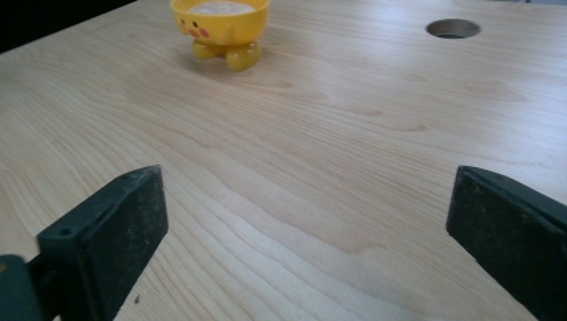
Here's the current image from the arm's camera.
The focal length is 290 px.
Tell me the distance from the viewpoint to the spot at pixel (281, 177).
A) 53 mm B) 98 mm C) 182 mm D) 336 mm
C
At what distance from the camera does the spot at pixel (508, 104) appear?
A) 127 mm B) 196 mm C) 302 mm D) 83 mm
B
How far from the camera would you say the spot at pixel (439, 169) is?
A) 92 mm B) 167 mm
B
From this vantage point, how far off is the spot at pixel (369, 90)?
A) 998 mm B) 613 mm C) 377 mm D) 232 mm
D
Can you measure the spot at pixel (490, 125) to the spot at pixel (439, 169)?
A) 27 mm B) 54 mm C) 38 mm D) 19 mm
B
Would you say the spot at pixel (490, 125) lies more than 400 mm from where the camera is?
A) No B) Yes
A
